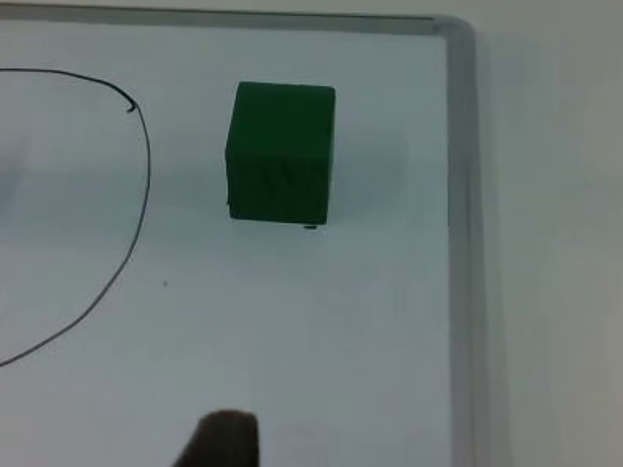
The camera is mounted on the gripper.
So how far away from us is point <195, 251> in this picture? Give it in centimetres. Answer in JSON.
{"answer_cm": 48}
Camera distance of point <558, 255>? Give it in centimetres. Answer in JSON.
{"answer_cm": 47}
depth of point <102, 27>
Give it in centimetres. Answer in JSON.
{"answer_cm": 59}
If you stretched a string from point <413, 223> straight to point <604, 123>, how long would it be? Give it in centimetres. Answer in JSON.
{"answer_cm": 13}
Where along the depth axis is point <184, 388>, counting from the camera? Give it in centimetres. Answer in JSON.
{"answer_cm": 43}
What's the depth to point <411, 362>? Give it in centimetres. Answer in JSON.
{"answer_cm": 43}
How much is the distance from point <184, 388> to point <411, 362>? Give it in centimetres. Answer in JSON.
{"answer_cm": 10}
How far from the camera would you say point <413, 223> is? Give it in centimetres. Answer in JSON.
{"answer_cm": 48}
